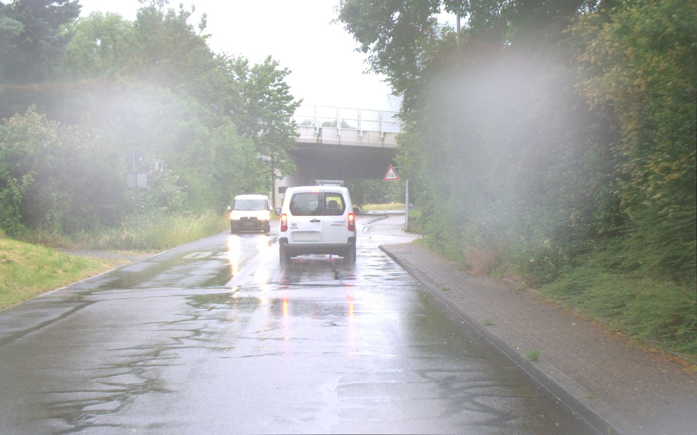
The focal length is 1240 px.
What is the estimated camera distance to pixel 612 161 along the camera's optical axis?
1554cm

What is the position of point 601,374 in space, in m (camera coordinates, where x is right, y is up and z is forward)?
(2.04, -1.29, 9.95)

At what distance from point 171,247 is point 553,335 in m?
27.2

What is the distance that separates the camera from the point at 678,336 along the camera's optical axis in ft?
35.7

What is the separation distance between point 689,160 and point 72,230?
27.0 metres

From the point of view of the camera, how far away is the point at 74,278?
24.7m

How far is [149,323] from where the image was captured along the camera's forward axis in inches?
606

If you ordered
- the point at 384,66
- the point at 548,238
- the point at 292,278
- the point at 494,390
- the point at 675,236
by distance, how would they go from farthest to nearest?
the point at 292,278, the point at 384,66, the point at 548,238, the point at 675,236, the point at 494,390

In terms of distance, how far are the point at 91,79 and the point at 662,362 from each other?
4338 cm

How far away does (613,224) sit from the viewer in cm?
1586

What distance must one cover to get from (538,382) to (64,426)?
3921 mm

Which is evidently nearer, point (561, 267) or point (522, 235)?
point (561, 267)

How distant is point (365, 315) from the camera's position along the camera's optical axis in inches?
1107

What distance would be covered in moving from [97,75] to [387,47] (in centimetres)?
2860

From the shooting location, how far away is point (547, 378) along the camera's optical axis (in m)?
10.1

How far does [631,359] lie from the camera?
10.6 meters

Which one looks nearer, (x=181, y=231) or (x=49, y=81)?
(x=181, y=231)

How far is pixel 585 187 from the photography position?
16843mm

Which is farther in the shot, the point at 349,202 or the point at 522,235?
the point at 349,202

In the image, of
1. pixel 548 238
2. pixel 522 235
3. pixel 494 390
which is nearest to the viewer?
pixel 494 390

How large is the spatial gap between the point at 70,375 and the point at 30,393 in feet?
3.59

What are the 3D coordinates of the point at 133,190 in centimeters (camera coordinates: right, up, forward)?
(-681, 71, 3971)

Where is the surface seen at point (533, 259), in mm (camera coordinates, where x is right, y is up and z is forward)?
(2682, -658, 17840)
